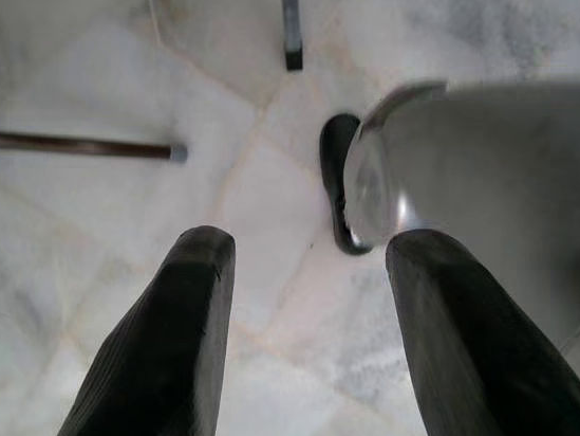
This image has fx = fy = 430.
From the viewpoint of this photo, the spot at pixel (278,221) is 60.8 cm away.
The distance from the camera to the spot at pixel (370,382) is 63.2 cm.
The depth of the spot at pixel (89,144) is 50.6 cm.
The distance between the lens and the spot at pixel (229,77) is 59.0 cm.
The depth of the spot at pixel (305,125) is 59.6 cm.
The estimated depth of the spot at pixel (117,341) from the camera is 6.0 cm.
